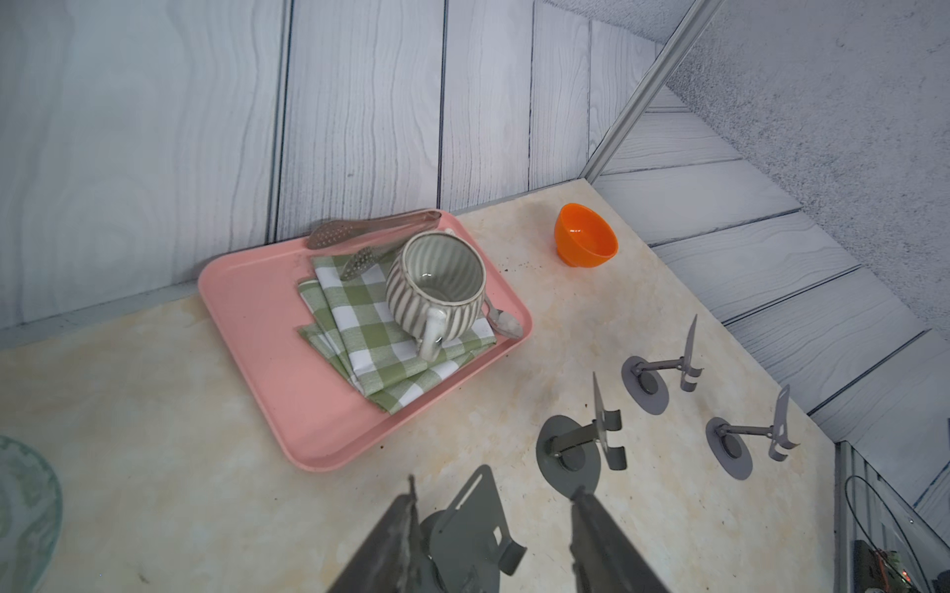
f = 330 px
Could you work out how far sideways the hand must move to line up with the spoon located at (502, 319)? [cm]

I'd say 2 cm right.

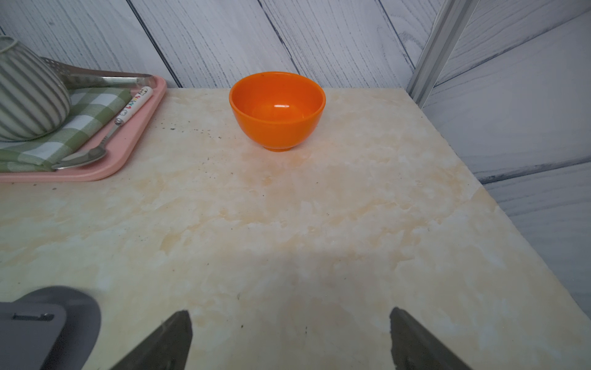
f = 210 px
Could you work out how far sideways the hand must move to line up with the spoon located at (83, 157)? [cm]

I'd say 23 cm left.

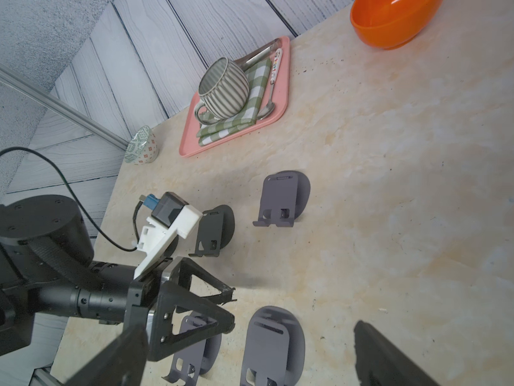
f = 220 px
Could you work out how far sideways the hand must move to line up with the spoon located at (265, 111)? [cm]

I'd say 2 cm right.

